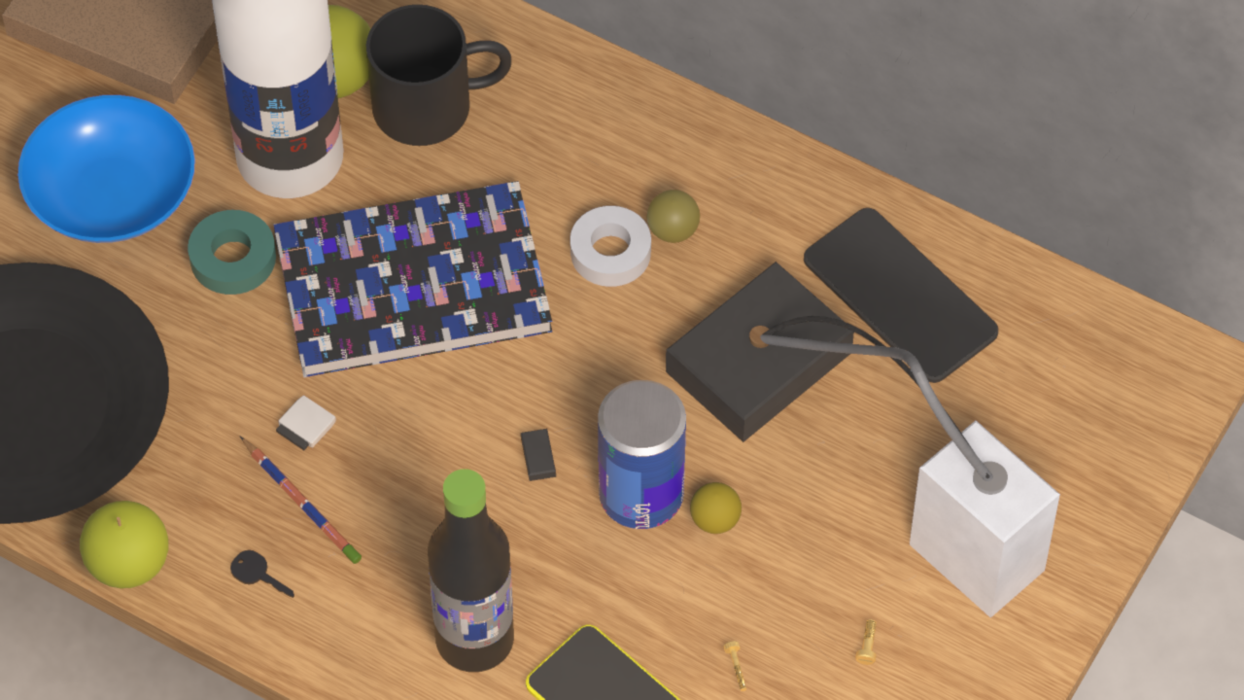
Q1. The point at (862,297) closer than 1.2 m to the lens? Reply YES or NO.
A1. NO.

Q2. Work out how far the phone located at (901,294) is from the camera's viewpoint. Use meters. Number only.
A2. 3.05

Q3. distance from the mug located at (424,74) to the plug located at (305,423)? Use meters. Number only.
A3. 0.35

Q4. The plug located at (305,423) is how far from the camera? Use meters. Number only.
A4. 2.99

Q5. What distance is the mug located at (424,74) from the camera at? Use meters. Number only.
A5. 3.17

